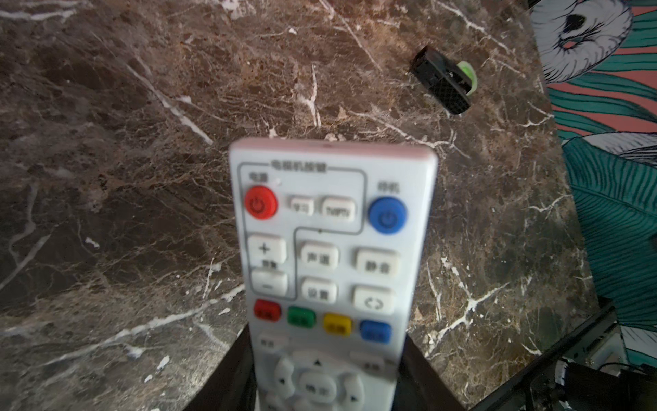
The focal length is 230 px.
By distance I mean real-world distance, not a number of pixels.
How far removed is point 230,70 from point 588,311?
2.461ft

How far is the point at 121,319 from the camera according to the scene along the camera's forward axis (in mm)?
165

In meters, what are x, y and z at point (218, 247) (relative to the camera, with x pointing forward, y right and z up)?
(0.199, -0.089, -0.040)

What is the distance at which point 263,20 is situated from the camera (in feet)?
0.820

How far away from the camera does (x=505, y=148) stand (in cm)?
42.6

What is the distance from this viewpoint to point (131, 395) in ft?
0.531

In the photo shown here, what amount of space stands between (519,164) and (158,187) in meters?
0.573

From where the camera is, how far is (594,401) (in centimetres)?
33.4

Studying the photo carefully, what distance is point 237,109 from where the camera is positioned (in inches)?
8.80

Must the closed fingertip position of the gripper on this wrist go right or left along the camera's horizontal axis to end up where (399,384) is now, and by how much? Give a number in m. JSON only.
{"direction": "right", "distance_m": 0.026}

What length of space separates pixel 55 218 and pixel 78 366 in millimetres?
94

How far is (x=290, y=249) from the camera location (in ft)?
0.199

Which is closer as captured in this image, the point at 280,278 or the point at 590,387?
the point at 280,278

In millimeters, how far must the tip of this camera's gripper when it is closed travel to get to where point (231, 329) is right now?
135

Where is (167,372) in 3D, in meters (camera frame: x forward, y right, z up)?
(0.172, -0.115, -0.122)

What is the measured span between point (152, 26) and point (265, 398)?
0.892ft

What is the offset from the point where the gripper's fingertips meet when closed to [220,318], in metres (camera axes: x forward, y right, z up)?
(0.097, -0.083, -0.042)

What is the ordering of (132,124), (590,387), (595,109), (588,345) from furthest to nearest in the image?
(595,109) → (588,345) → (590,387) → (132,124)

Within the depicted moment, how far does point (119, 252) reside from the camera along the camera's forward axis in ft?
0.559

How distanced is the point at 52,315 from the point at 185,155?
13.1 centimetres

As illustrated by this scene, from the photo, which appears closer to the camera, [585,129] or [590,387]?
[590,387]

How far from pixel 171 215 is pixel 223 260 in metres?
0.054

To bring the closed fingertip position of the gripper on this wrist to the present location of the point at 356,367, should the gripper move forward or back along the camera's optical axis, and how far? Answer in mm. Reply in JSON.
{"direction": "back", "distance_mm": 26}

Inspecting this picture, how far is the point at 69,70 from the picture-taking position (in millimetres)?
173

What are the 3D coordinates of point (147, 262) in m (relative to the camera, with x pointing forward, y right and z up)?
(0.176, -0.133, -0.046)

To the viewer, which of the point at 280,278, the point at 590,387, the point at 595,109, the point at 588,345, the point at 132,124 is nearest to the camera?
the point at 280,278

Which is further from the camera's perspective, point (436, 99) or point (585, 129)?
point (585, 129)
